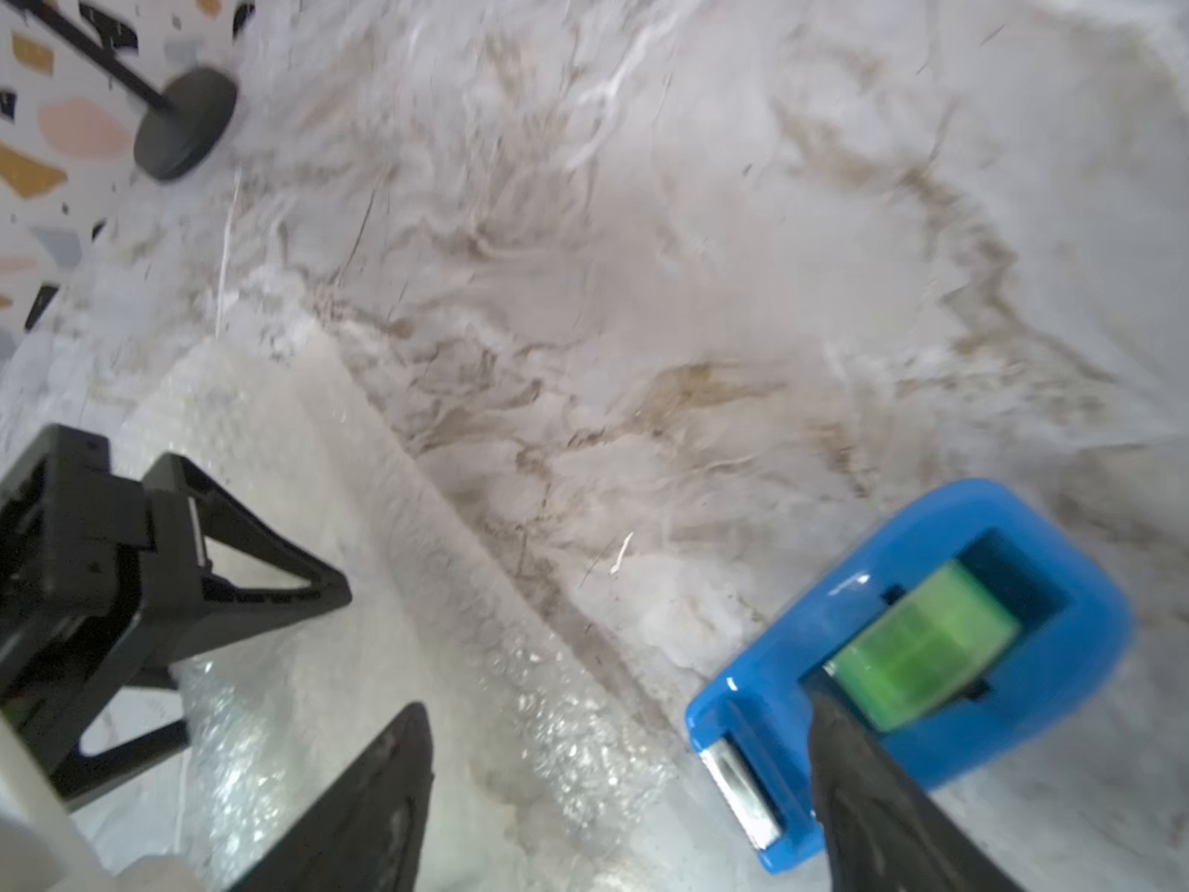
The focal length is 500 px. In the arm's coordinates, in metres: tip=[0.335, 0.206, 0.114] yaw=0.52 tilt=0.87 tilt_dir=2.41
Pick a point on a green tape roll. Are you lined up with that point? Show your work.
Green tape roll: at (920, 641)
Going straight down, the gripper lands at: (702, 693)
Gap right in the image ≈ 0.059 m
Gap up in the image ≈ 0.015 m
Image right, in the arm's axes = (cos(yaw), sin(yaw)) = (cos(0.52), sin(0.52)) = (0.868, 0.497)
Image up, in the arm's axes = (-sin(yaw), cos(yaw)) = (-0.497, 0.868)
Move = gap right × image right + gap up × image up = 0.059 × (0.868, 0.497) + 0.015 × (-0.497, 0.868) = (0.044, 0.042) m
New position = tip + move = (0.335, 0.206) + (0.044, 0.042) = (0.379, 0.248) m
Length of the move = √(0.044² + 0.042²) = 0.061 m
Lined up (within 0.02 m)? 0.061 ≥ 0.02, so no
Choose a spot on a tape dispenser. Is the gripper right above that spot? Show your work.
Tape dispenser: at (1015, 534)
Going straight down, the gripper lands at: (702, 693)
Gap right in the image ≈ 0.085 m
Gap up in the image ≈ 0.039 m
Image right, in the arm's axes = (cos(yaw), sin(yaw)) = (cos(0.52), sin(0.52)) = (0.868, 0.497)
Image up, in the arm's axes = (-sin(yaw), cos(yaw)) = (-0.497, 0.868)
Move = gap right × image right + gap up × image up = 0.085 × (0.868, 0.497) + 0.039 × (-0.497, 0.868) = (0.054, 0.076) m
New position = tip + move = (0.335, 0.206) + (0.054, 0.076) = (0.389, 0.282) m
Length of the move = √(0.054² + 0.076²) = 0.093 m
Lined up (within 0.02 m)? 0.093 ≥ 0.02, so no
